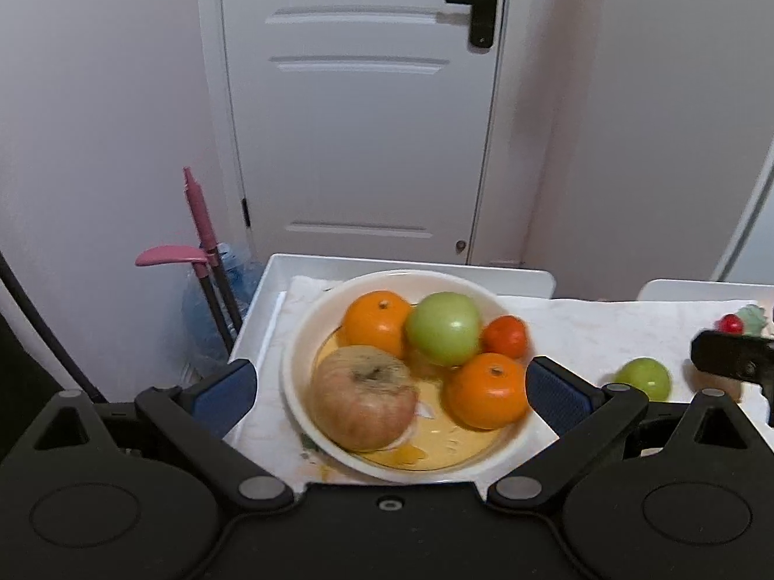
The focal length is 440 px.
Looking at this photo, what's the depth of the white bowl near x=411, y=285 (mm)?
395
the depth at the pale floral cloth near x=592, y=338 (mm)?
382
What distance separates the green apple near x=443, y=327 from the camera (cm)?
29.4
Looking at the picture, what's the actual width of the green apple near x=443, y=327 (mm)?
53
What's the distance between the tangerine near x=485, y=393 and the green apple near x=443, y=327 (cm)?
5.5
